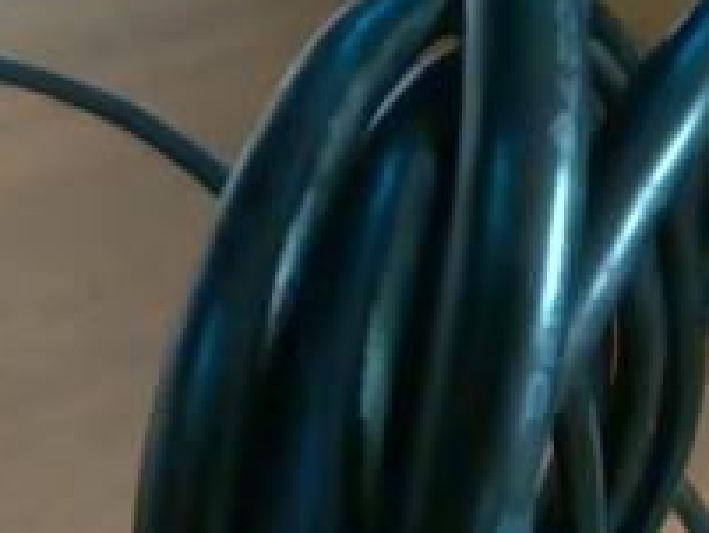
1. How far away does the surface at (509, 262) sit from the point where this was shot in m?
0.066
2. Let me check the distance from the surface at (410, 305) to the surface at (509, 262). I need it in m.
0.007
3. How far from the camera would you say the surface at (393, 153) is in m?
0.073
